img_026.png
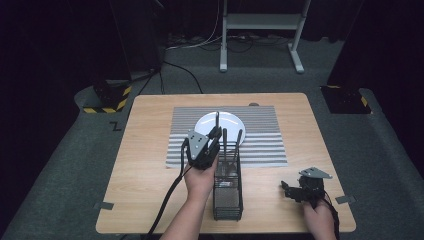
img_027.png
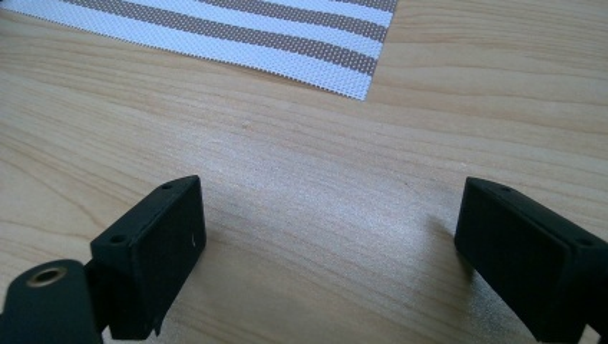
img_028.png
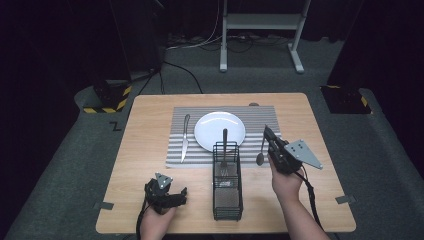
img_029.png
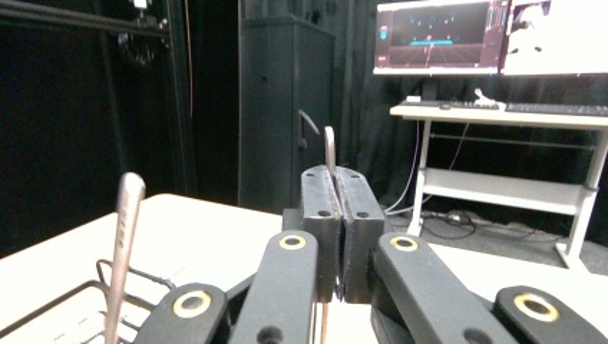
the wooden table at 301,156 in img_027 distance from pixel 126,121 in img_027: 2.9 inches.
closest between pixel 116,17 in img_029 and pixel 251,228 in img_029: Pixel 251,228 in img_029.
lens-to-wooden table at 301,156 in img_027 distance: 4.6 inches.
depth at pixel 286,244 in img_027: 4.0 inches.
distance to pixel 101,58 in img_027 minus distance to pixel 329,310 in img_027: 2.0 inches.
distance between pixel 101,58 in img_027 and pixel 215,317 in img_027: 5.0 inches.
